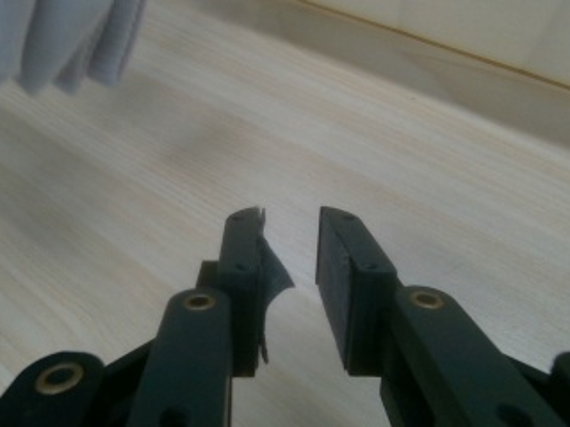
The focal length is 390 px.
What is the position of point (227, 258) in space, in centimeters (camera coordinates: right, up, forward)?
(-1.2, -0.9, 7.9)

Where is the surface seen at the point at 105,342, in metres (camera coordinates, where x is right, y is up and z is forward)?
(-0.068, -0.049, 0.143)

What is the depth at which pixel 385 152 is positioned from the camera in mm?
167

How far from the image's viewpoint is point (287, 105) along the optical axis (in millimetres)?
182

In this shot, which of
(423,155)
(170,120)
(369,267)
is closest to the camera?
(369,267)

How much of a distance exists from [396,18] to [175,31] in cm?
11.7

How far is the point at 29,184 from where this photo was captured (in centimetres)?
17.7

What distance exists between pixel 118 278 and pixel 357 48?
0.505ft

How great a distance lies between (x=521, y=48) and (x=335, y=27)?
83 mm

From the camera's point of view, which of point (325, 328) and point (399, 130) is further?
point (399, 130)

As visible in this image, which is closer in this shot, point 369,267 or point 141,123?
point 369,267

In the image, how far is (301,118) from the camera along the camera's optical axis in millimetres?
179

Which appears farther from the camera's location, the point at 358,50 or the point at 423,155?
the point at 358,50

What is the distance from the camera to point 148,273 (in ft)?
0.502

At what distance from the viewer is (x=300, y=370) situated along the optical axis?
13.4 centimetres

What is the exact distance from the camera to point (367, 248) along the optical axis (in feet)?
0.272

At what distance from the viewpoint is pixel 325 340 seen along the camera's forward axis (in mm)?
137

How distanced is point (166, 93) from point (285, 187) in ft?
0.275

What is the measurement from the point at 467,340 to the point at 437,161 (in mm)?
118

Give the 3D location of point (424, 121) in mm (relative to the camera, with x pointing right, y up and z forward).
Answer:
(60, 39, 171)

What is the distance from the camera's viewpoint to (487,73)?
0.178 meters

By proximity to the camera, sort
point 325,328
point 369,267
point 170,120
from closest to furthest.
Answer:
1. point 369,267
2. point 325,328
3. point 170,120

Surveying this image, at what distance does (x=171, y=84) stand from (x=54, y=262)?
10.4cm
